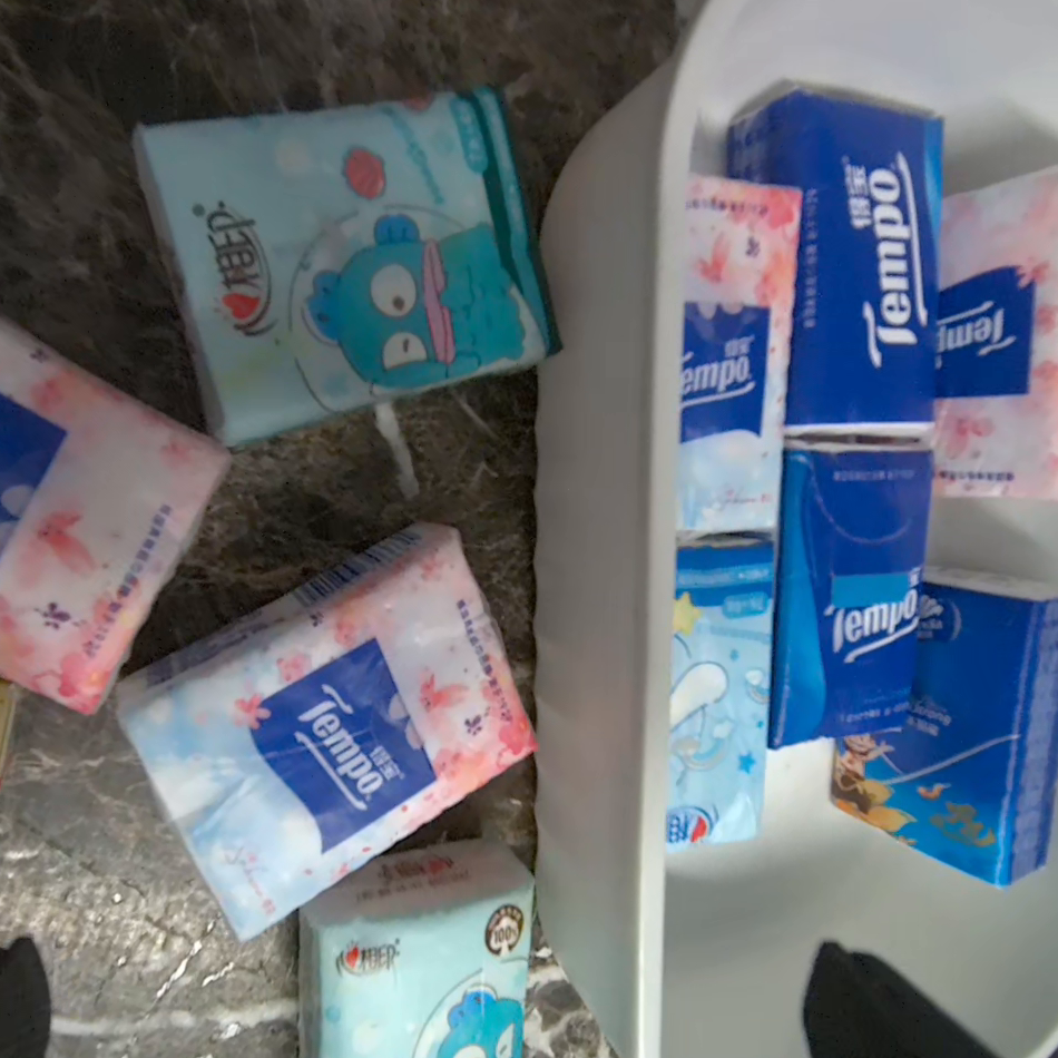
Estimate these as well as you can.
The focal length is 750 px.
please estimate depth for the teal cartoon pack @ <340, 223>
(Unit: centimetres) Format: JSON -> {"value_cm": 14}
